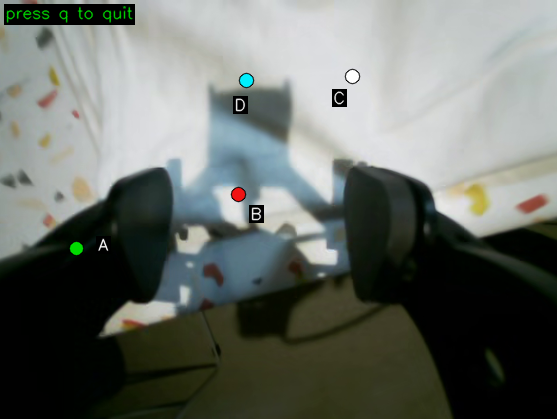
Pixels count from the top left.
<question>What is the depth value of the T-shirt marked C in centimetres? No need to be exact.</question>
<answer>13cm</answer>
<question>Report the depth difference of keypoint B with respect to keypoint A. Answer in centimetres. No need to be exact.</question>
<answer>9cm</answer>
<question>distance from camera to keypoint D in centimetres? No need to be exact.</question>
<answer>14cm</answer>
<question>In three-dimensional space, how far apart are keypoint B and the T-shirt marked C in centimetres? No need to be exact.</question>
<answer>7cm</answer>
